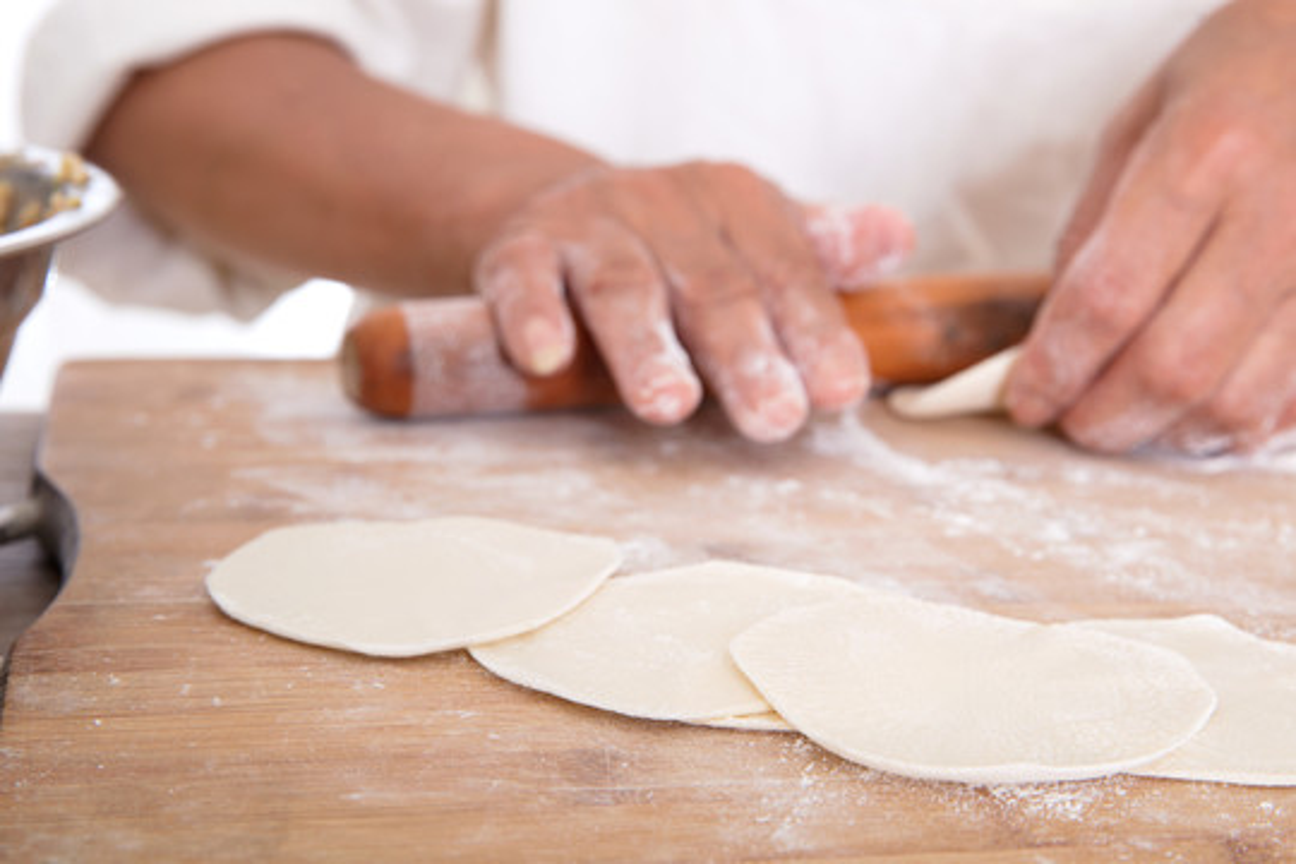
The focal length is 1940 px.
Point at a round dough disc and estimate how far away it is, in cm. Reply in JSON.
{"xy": [973, 690], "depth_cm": 37.7}
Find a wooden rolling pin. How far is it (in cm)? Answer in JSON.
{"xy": [490, 385], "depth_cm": 49.9}
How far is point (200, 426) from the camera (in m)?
0.497
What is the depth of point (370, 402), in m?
0.498
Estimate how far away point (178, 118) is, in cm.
59.4
